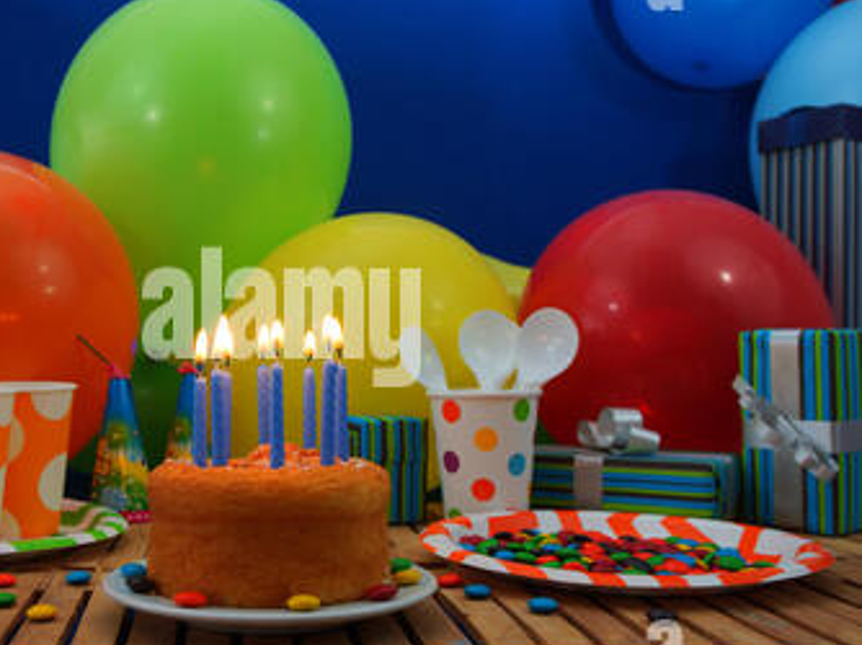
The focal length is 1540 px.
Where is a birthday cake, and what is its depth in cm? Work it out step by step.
Location: (269, 530)
Edges: (150, 532), (385, 527)
Size in pixels = √((385 - 150)² + (532 - 527)²) = 235 px
Actual size ≈ 12.5 cm
Distance = focal length × actual size / size in pixels = 1540 × 12.5 / 235 = 81.9 cm
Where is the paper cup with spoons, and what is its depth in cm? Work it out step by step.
Location: (494, 406)
Edges: (463, 512), (514, 323)
Size in pixels = √((514 - 463)² + (512 - 323)²) = 196 px
Actual size ≈ 13.6 cm
Distance = focal length × actual size / size in pixels = 1540 × 13.6 / 196 = 106.9 cm
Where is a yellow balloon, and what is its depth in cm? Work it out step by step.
Location: (372, 261)
Edges: (233, 403), (471, 246)
Size in pixels = √((471 - 233)² + (403 - 246)²) = 285 px
Actual size ≈ 22.2 cm
Distance = focal length × actual size / size in pixels = 1540 × 22.2 / 285 = 120.0 cm
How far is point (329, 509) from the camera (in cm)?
82.2
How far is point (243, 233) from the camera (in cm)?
131.7
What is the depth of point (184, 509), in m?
0.828
